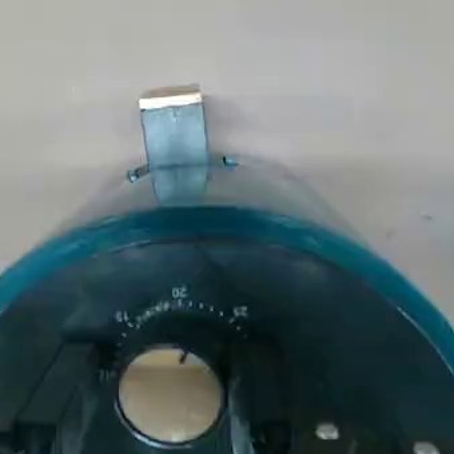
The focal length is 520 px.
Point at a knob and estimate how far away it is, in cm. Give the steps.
Pixel: (170, 391)
Endpoints: (137, 356), (202, 432)
Apparent span = sqrt((202 - 137)**2 + (432 - 356)**2) = 100 px
True span ~ 2.9 cm
Distance = focal length * true span / apparent span = 520 * 2.9 / 100 = 15.1 cm
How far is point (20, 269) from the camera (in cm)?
16.9
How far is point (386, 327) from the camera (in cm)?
16.6
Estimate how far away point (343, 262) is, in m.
0.165
